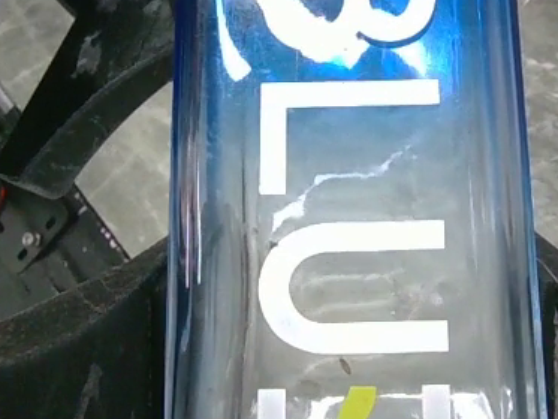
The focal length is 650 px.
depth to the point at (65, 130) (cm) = 18.4
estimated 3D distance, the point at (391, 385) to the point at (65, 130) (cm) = 12.2
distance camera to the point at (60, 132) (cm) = 18.4
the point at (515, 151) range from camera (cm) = 10.1
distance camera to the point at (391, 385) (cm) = 9.9
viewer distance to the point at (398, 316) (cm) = 10.0
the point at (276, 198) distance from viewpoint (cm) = 10.6
